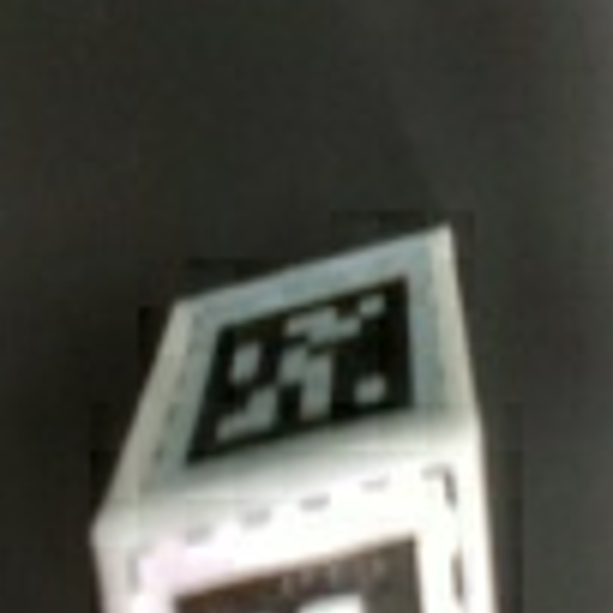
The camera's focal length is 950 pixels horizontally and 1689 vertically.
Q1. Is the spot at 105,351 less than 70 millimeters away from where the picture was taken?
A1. no

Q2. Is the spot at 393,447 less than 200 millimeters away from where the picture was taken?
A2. yes

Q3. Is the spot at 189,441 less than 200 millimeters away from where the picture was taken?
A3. yes

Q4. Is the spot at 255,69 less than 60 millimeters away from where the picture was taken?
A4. no

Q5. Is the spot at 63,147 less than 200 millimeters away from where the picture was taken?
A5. yes

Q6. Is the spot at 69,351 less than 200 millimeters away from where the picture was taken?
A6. yes

